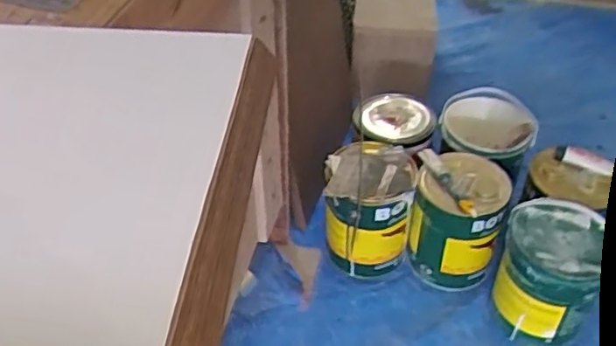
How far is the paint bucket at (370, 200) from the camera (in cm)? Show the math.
Edge pixels: (370, 141), (370, 277)
True size ≈ 25.9 cm
Apparent size = 277 - 141 = 136 px
Focal length ≈ 650 px
Distance from the camera = focal length · true size / apparent size = 650 · 25.9 / 136 = 123.8 cm
